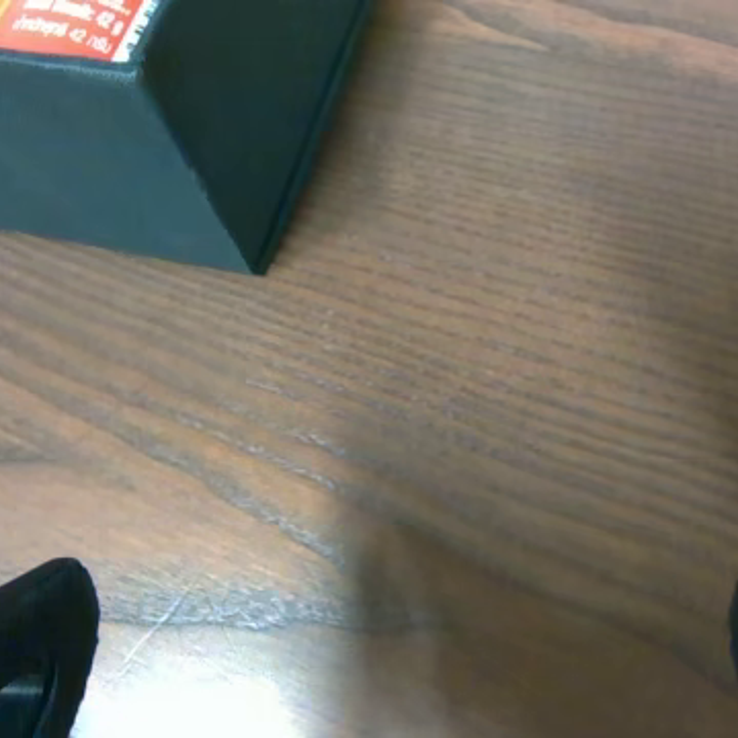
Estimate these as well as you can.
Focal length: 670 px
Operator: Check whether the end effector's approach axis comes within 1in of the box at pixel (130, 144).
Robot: nope
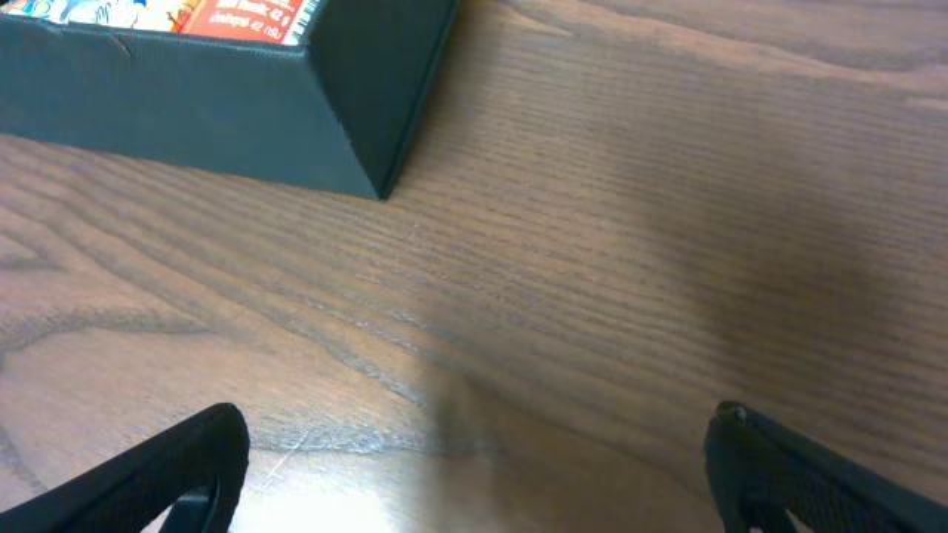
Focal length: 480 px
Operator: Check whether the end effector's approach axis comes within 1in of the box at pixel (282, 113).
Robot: nope
